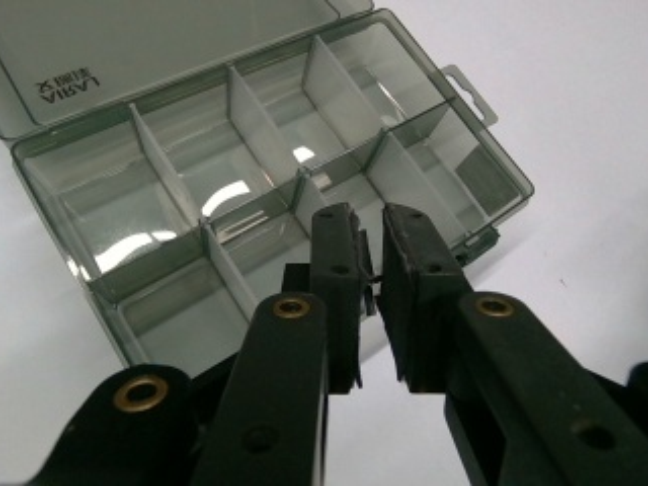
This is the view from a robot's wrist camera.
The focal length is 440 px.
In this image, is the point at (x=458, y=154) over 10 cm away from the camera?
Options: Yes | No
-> Yes
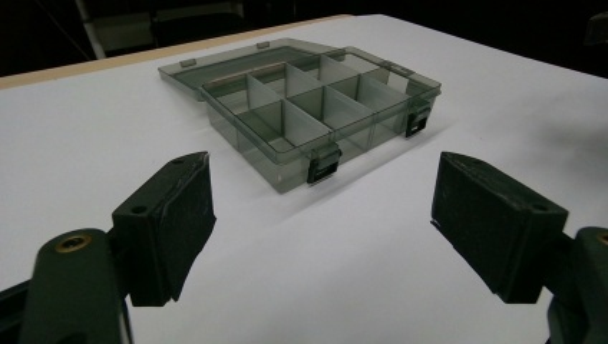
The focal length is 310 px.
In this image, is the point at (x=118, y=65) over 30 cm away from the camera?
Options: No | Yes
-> Yes
